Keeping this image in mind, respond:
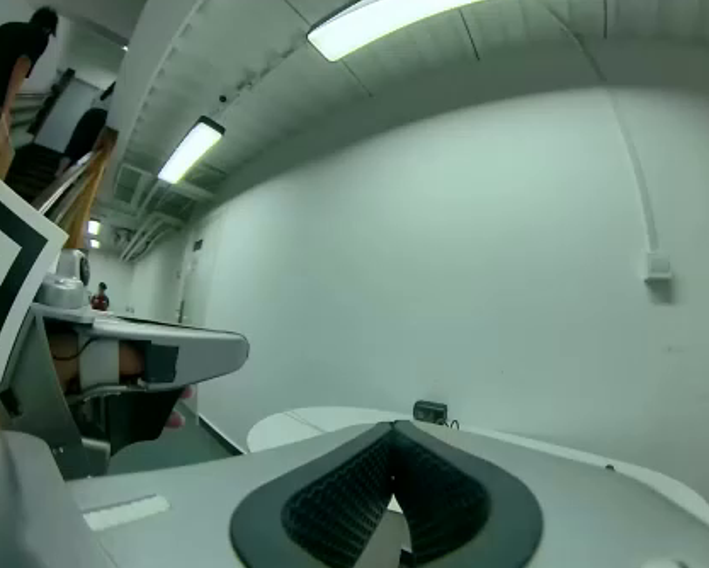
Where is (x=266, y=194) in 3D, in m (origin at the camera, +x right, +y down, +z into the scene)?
(-0.724, -0.721, 2.015)

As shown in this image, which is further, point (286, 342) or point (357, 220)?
point (286, 342)

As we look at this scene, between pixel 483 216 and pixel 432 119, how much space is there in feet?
2.120

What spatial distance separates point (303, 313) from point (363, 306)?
1.328 feet

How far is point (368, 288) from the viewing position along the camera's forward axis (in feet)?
3.815

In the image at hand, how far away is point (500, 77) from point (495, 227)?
0.850 meters

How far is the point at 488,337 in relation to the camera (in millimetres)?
793

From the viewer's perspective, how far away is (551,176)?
0.747 metres

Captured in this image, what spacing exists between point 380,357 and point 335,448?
3.295 ft

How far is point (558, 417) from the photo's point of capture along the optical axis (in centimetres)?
58.7

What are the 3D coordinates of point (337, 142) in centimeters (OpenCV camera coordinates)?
(-12.9, -93.2, 158.6)

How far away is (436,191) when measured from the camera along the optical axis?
1050 mm

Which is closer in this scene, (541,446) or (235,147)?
(541,446)

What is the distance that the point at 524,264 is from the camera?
0.764m

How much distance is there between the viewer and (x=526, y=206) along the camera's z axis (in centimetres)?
79.4

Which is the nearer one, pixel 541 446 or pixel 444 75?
pixel 541 446

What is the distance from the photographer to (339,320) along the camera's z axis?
4.046 ft

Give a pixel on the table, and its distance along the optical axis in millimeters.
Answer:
(293, 424), 748 millimeters
